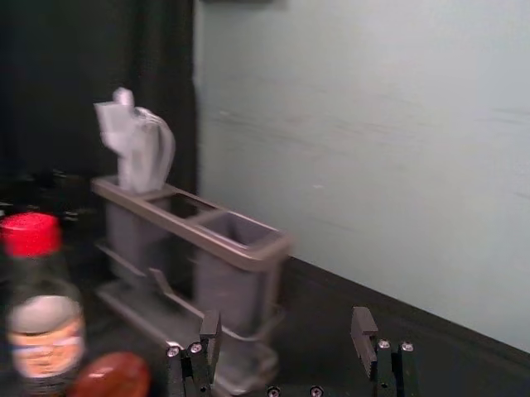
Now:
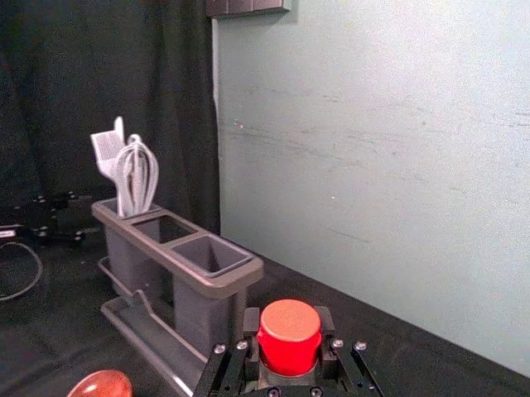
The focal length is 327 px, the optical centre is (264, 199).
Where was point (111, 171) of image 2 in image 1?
[120, 145]
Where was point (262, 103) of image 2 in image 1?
[248, 90]
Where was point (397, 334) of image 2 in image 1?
[395, 311]
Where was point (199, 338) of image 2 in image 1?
[229, 312]
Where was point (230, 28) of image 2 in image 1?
[216, 11]
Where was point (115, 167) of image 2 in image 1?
[124, 141]
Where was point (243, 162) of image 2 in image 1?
[224, 149]
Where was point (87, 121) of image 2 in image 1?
[60, 99]
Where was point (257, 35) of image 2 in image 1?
[244, 20]
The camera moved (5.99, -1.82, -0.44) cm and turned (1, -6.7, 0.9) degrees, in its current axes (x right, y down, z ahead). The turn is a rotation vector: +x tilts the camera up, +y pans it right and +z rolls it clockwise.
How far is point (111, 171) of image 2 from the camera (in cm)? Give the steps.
In image 1: (120, 145)
Lens distortion: small
Without the rotation = (120, 145) rotated by (-1, 6.7, -0.9) degrees = (163, 155)
Disparity in x = 163 - 111 = 52 px
Pixels from centre = 163 - 264 = -101 px
Depth = (focal length * move right - pixels from centre * move ahead) / disparity = (327 * 5.99 - (-101) * (-0.44)) / 52 = (1958.73 - 44.44) / 52 = 1914.29 / 52 = 36.8 cm
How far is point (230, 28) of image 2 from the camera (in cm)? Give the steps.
In image 1: (216, 11)
Lens distortion: small
Without the rotation = (216, 11) rotated by (-1, 6.7, -0.9) degrees = (252, 21)
Disparity in x = 252 - 230 = 22 px
Pixels from centre = 252 - 264 = -12 px
Depth = (focal length * move right - pixels from centre * move ahead) / disparity = (327 * 5.99 - (-12) * (-0.44)) / 22 = (1958.73 - 5.28) / 22 = 1953.45 / 22 = 88.8 cm
